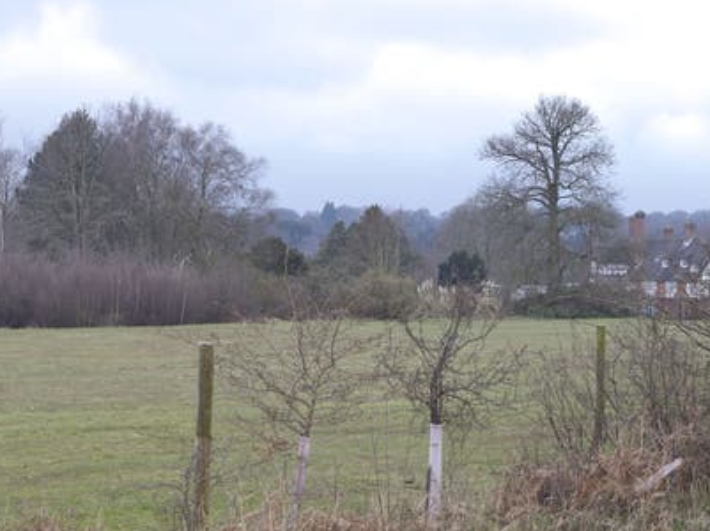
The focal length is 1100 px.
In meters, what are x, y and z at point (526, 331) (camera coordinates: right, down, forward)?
(2.81, 1.09, 17.88)

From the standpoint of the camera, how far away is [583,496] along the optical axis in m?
8.52

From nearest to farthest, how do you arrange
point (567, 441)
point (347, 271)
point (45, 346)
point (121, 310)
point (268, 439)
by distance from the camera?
point (268, 439) → point (567, 441) → point (347, 271) → point (45, 346) → point (121, 310)

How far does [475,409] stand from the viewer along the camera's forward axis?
8.71m

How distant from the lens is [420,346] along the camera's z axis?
27.2 feet

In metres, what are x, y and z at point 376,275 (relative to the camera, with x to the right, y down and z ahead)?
(0.22, 0.10, 11.32)

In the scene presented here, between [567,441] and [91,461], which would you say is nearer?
[567,441]

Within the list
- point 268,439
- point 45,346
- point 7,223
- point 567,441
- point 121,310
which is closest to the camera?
point 268,439

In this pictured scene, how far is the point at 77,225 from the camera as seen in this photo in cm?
7321

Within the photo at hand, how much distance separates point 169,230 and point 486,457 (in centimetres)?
6348

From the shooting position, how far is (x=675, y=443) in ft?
31.4

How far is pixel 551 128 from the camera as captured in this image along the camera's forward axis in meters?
61.8

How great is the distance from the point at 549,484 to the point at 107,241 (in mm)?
68140

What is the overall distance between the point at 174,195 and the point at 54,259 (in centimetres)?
986

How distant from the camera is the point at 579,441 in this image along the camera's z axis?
10.1m

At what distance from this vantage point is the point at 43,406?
2037 centimetres

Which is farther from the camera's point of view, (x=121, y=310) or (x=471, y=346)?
(x=121, y=310)

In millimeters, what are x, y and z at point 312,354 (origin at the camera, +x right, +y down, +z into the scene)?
(-312, 661, 8148)

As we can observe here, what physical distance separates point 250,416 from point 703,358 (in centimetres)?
923

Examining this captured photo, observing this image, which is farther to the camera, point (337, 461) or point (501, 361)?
point (337, 461)

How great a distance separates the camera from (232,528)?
7209 mm

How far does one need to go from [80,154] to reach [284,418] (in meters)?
69.0

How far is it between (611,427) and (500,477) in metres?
1.57
